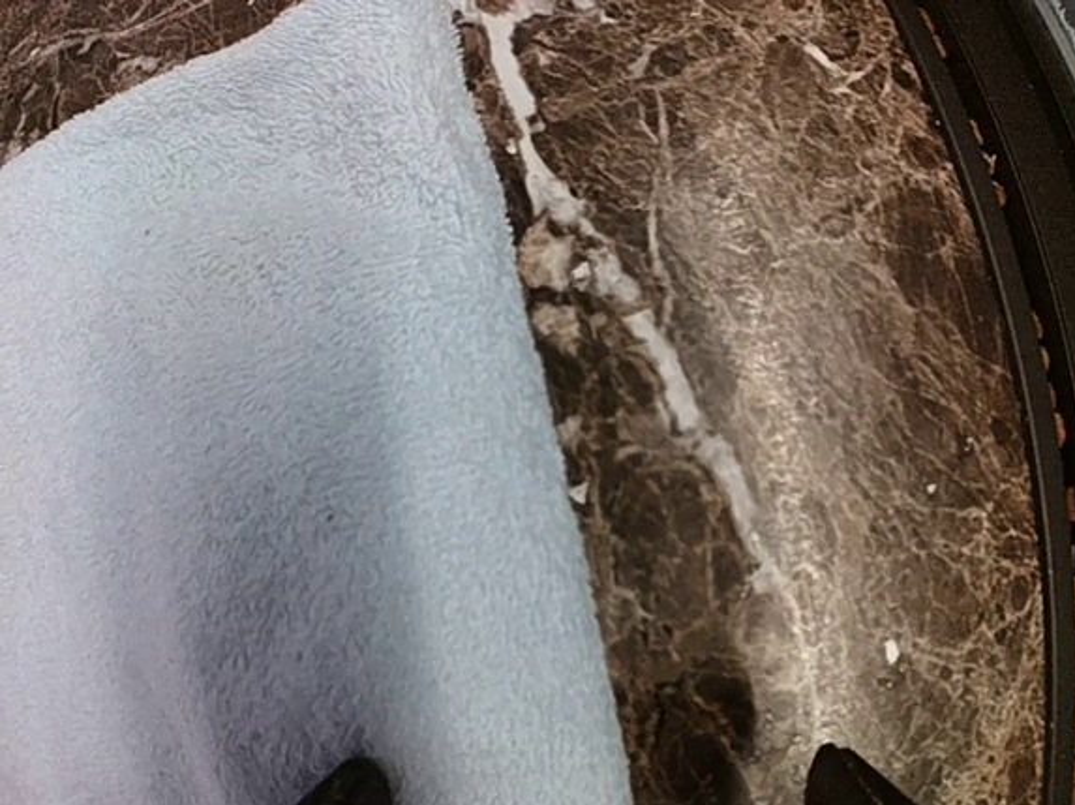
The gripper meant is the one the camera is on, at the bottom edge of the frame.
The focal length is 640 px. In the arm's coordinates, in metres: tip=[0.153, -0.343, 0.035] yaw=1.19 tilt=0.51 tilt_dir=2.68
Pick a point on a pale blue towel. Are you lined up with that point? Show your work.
Pale blue towel: pixel (263, 470)
Going straight down, the gripper lands at: (598, 784)
Gap right in the image ≈ -0.055 m
Gap up in the image ≈ 0.052 m
Image right, in the arm's axes = (cos(yaw), sin(yaw)) = (cos(1.19), sin(1.19)) = (0.372, 0.928)
Image up, in the arm's axes = (-sin(yaw), cos(yaw)) = (-0.928, 0.372)
Move = gap right × image right + gap up × image up = -0.055 × (0.372, 0.928) + 0.052 × (-0.928, 0.372) = (-0.069, -0.032) m
Target = tip + move = (0.153, -0.343) + (-0.069, -0.032) = (0.084, -0.375) m
Distance to move = √((-0.069)² + (-0.032)²) = 0.076 m
Lined up (within 0.02 m)? 0.076 ≥ 0.02, so no
